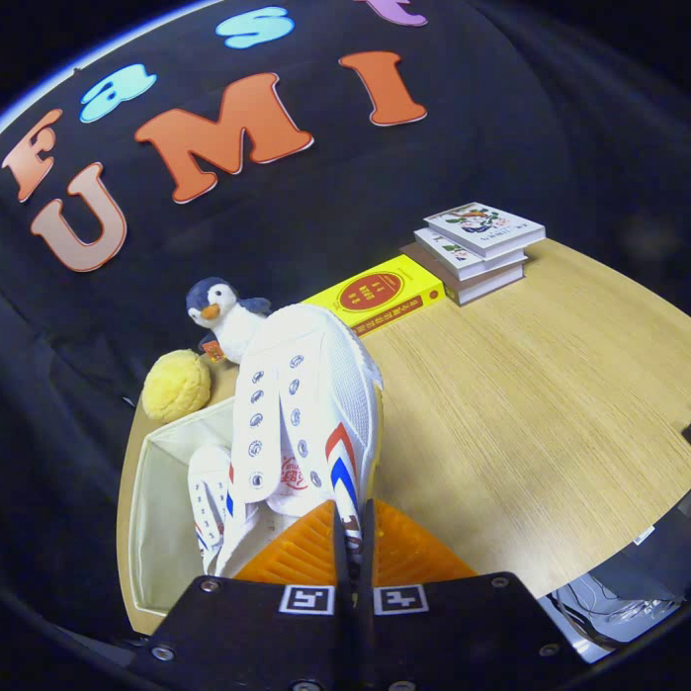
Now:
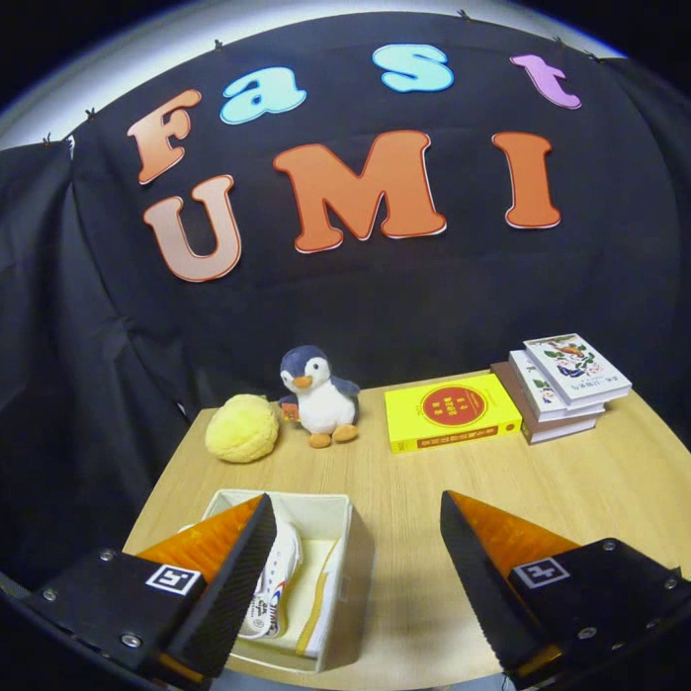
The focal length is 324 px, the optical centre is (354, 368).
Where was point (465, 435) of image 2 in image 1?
[389, 314]
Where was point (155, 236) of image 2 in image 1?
[46, 243]
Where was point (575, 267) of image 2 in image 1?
[453, 148]
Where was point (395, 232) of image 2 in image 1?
[266, 158]
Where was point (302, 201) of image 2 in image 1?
[169, 159]
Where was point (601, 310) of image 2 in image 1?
[496, 179]
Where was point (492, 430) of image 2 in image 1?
[416, 302]
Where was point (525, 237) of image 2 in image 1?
[396, 132]
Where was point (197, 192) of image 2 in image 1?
[72, 187]
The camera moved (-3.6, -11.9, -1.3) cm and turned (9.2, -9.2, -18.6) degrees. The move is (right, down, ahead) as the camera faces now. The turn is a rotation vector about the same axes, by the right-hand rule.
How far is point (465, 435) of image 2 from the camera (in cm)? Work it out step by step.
Same point in image 1: (389, 314)
Lens distortion: too large to triangulate
Depth by eye ≈ 57.7 cm
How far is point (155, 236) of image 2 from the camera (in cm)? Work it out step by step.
Same point in image 1: (46, 243)
Lens distortion: too large to triangulate
Depth by eye ≈ 74.5 cm
